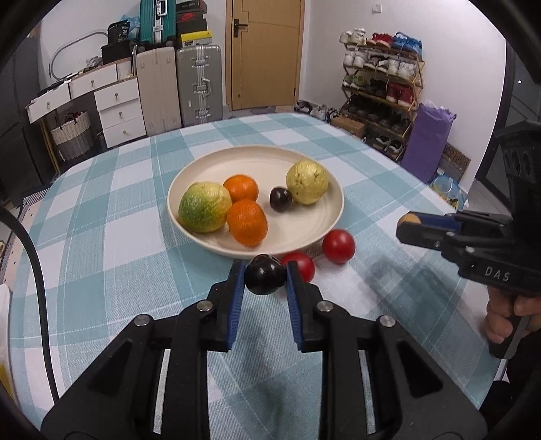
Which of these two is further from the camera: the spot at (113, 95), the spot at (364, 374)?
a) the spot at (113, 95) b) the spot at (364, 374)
a)
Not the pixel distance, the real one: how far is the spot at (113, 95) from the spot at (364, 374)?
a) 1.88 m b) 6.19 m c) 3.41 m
a)
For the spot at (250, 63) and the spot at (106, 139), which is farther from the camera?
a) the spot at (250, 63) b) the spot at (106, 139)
a)
